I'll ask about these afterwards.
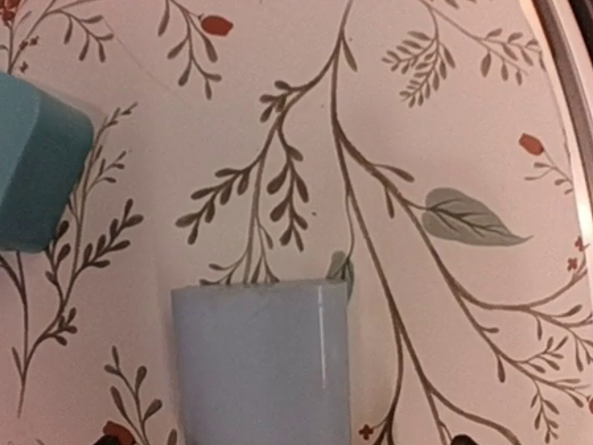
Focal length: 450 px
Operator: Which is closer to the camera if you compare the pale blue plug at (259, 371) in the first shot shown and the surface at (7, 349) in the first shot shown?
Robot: the pale blue plug at (259, 371) in the first shot shown
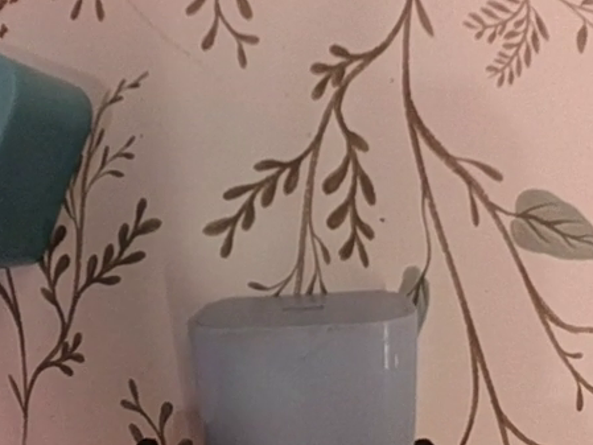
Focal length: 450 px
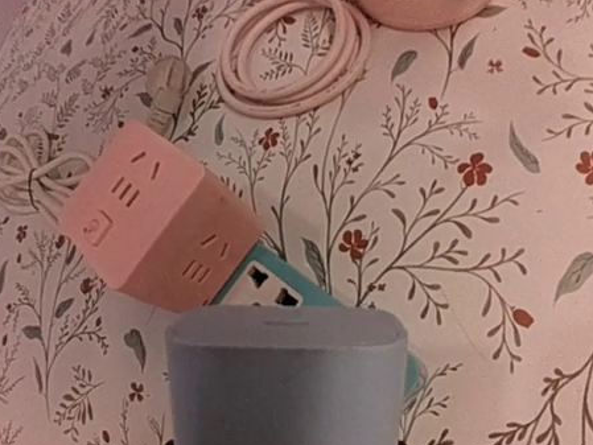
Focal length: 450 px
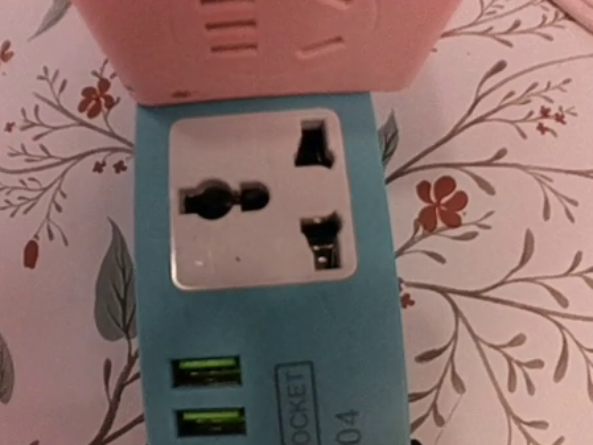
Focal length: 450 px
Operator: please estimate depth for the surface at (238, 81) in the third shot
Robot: 28.3 centimetres
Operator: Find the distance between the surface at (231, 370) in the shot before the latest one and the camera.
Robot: 6.7 centimetres
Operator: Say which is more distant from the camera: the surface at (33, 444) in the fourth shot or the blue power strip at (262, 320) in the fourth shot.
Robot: the surface at (33, 444) in the fourth shot
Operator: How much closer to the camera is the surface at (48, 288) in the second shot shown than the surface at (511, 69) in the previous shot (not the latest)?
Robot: 12.6 centimetres
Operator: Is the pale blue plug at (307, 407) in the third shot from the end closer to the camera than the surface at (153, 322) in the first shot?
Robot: yes
